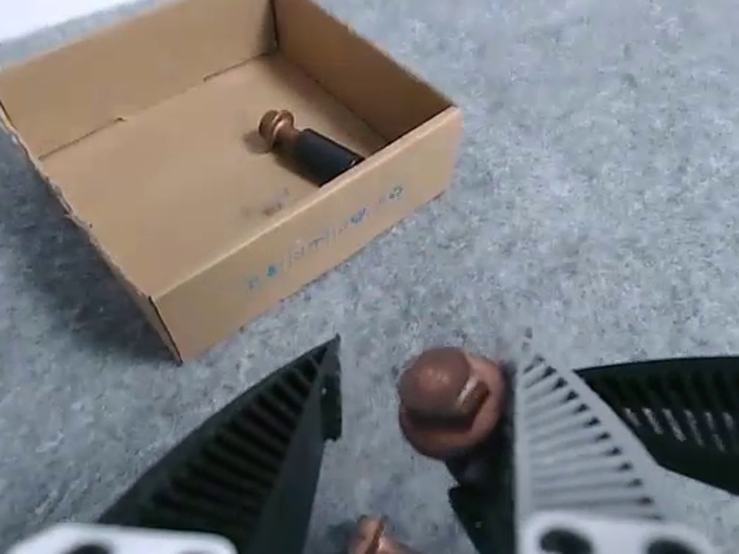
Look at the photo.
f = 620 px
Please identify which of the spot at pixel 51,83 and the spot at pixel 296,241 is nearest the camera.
spot at pixel 296,241
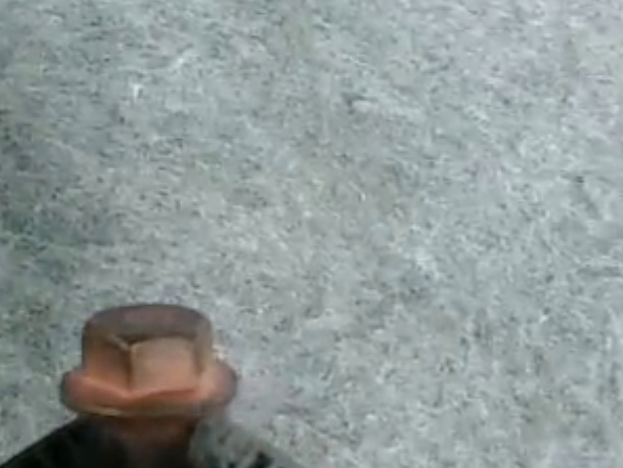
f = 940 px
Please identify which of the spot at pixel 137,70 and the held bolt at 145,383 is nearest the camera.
held bolt at 145,383
